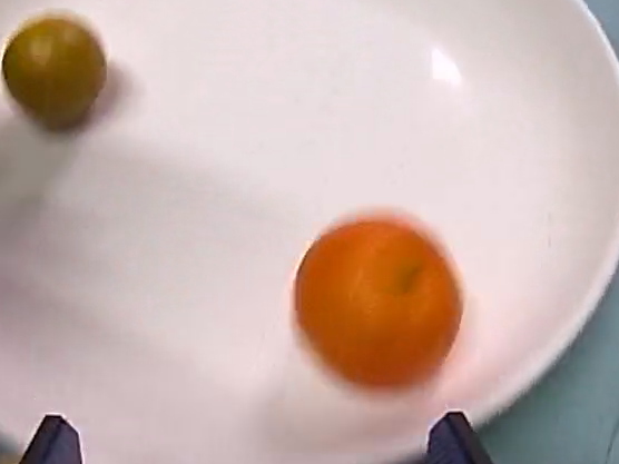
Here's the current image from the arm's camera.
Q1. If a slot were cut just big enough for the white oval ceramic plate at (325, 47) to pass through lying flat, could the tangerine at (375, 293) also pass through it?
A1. Yes.

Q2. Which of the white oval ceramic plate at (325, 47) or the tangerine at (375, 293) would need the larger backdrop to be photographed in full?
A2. The white oval ceramic plate.

